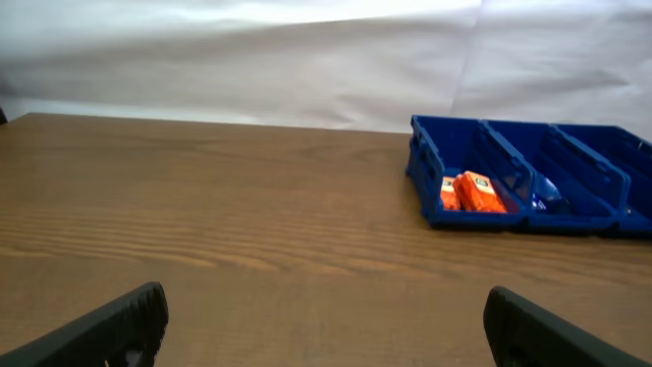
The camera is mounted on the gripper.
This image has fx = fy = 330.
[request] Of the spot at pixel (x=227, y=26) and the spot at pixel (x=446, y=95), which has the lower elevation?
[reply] The spot at pixel (x=446, y=95) is lower.
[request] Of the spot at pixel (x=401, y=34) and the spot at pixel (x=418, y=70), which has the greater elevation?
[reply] It's the spot at pixel (x=401, y=34).
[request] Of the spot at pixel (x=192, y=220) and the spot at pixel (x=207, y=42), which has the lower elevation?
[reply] The spot at pixel (x=192, y=220) is lower.
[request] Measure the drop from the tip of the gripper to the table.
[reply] The drop is 16.2 centimeters.
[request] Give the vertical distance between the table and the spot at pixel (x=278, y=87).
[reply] Its height is 7.1 centimeters.
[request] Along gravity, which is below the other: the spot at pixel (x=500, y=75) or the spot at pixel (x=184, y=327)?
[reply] It's the spot at pixel (x=184, y=327).
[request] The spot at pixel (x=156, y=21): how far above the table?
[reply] Its height is 16.6 centimeters.
